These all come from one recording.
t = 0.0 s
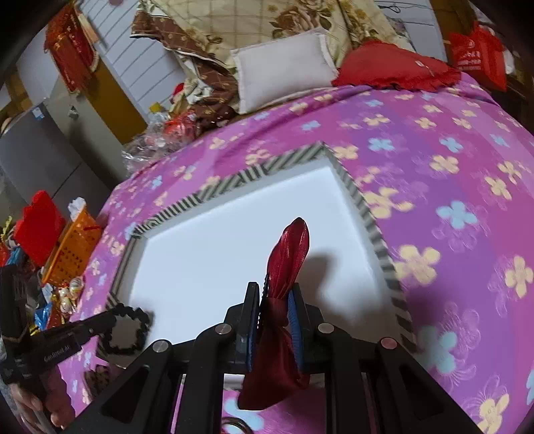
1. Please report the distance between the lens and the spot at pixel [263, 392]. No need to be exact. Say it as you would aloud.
Eight centimetres
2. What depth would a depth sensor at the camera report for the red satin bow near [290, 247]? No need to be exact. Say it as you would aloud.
Eleven centimetres
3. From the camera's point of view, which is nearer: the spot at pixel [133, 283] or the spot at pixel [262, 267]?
The spot at pixel [262, 267]
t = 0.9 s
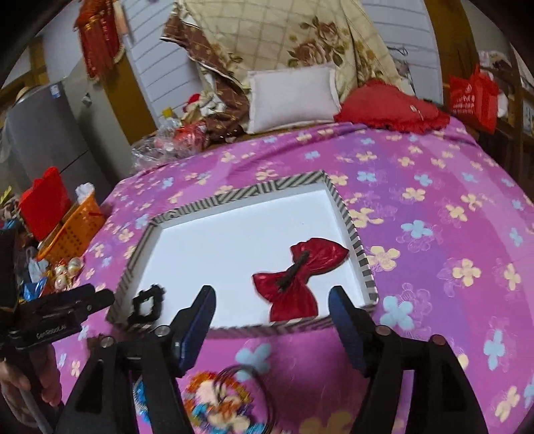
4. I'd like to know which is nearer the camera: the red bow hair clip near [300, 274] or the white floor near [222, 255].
The red bow hair clip
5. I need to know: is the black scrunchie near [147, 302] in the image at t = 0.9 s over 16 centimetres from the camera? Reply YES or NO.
YES
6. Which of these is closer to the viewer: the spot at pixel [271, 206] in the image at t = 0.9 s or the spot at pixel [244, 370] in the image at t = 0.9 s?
The spot at pixel [244, 370] in the image at t = 0.9 s
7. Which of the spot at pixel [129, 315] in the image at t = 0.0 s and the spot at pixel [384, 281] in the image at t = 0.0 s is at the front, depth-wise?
The spot at pixel [384, 281] in the image at t = 0.0 s
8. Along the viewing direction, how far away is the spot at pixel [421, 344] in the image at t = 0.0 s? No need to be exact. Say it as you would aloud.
Ten centimetres
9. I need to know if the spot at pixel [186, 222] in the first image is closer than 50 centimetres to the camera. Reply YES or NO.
YES
